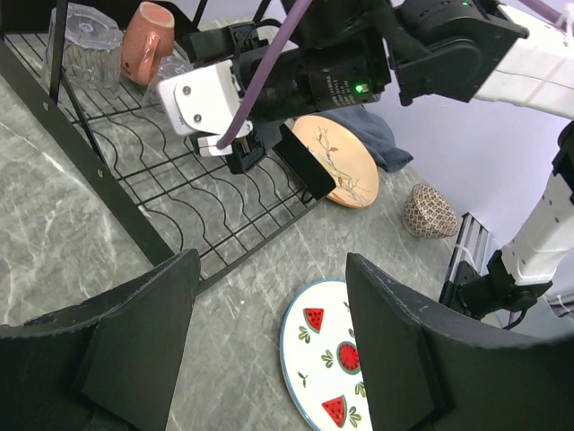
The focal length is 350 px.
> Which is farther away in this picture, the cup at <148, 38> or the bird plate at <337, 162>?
Probably the bird plate.
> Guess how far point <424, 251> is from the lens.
Close to 0.680m.
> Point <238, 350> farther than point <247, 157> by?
0.068m, approximately.
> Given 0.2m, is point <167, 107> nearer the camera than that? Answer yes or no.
No
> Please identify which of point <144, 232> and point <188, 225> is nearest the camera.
Point <144, 232>.
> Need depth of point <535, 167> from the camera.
Point <535, 167> sits about 0.746m away.
